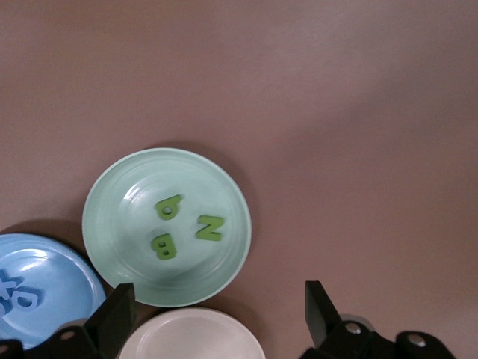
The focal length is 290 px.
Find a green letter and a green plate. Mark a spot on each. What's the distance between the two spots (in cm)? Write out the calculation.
Green letter: at (214, 222), depth ≈ 35.8 cm
Green plate: at (166, 217), depth ≈ 35.2 cm
Difference across the image ≈ 5.8 cm
Depth difference = 35.8 − 35.2 = 0.6 cm
Total distance = √(difference across the image² + depth difference²) = √(5.8² + 0.6²) = 5.8 cm
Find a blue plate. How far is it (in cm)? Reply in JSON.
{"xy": [50, 289], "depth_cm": 37.2}
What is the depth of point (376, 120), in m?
0.352
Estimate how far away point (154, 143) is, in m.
0.347
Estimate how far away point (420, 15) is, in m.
0.331
